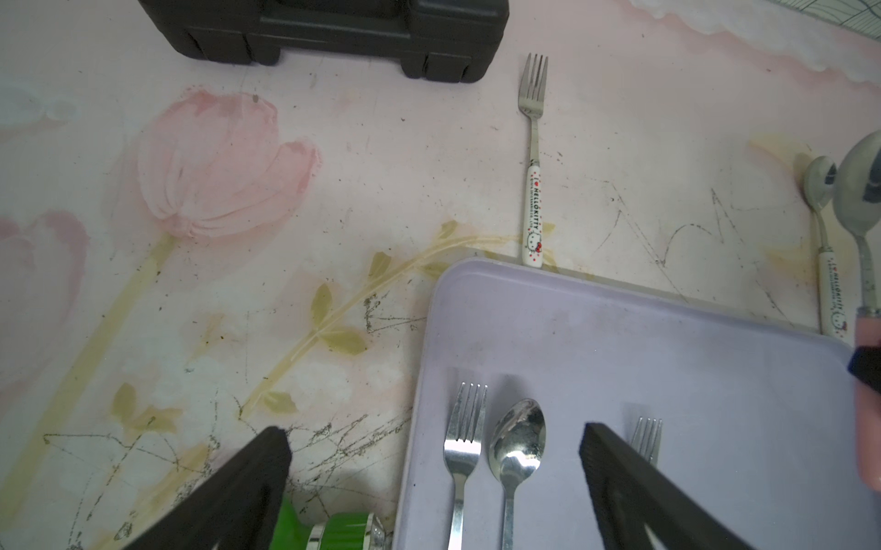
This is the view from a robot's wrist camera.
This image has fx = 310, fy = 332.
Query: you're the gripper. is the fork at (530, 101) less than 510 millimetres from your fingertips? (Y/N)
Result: Y
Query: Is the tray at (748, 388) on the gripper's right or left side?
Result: Should be right.
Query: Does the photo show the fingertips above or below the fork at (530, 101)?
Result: In the photo, the fingertips are below the fork at (530, 101).
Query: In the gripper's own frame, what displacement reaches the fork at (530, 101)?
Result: You'd move 3.3 inches to the right, 3.5 inches up and 9.7 inches forward.
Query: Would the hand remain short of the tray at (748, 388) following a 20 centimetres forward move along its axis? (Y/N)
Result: N
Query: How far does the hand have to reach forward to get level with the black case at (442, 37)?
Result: That'd be 7.8 inches.
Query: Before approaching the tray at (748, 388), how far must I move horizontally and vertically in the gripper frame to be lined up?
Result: To line the gripper up with the tray at (748, 388) in its own frame, it should move 9.9 inches to the right and 4.1 inches down.
